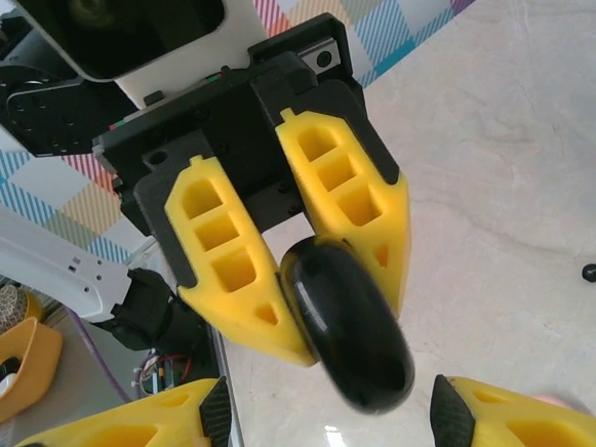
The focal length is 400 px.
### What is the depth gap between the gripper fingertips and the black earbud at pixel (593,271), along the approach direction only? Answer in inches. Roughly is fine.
9

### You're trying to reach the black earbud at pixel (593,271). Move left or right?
right

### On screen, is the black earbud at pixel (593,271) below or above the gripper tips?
above

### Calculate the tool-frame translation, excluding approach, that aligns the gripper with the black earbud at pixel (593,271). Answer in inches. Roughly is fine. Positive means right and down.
[9, 4]

